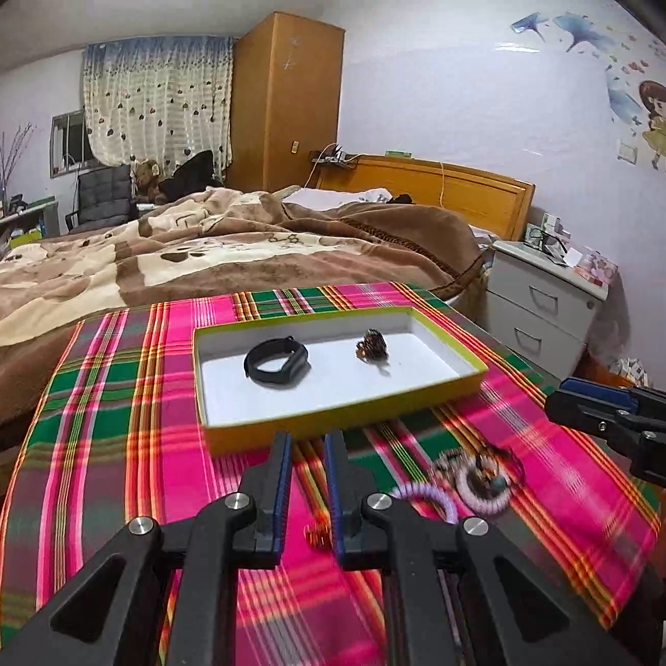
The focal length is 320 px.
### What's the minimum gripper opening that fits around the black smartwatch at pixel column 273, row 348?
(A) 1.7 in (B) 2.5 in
B

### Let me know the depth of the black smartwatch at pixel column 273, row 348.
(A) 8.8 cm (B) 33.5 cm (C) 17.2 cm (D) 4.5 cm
B

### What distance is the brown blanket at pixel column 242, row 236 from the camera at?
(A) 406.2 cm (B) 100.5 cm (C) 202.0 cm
B

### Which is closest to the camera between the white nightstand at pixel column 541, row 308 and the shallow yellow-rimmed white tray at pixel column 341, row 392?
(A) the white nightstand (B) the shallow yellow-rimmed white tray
B

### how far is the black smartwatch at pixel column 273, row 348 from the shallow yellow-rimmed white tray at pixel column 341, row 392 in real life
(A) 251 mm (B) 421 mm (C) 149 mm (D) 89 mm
D

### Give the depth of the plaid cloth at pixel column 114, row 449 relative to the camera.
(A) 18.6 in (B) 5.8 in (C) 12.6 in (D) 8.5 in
D

